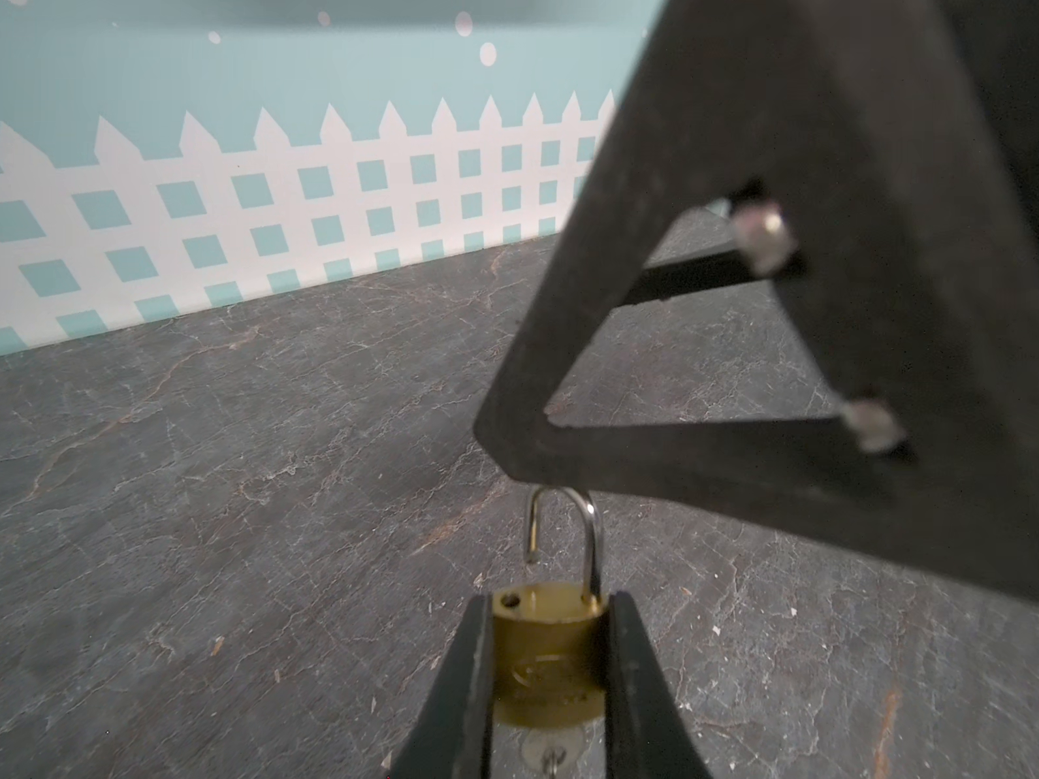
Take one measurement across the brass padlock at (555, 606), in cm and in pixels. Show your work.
Actual size ≈ 2.2 cm
Edge pixels: (492, 608), (605, 606)
Apparent size = √((605 − 492)² + (608 − 606)²) = 113 px
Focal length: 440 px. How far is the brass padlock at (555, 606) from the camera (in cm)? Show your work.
Depth = focal length × actual size ÷ apparent size = 440 × 2.2 ÷ 113 = 8.6 cm
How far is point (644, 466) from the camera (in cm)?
6.8
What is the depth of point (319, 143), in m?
0.458
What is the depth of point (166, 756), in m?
0.204
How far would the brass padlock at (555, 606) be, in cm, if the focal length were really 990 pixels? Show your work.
Depth = focal length × actual size ÷ apparent size = 990 × 2.2 ÷ 113 = 19.3 cm
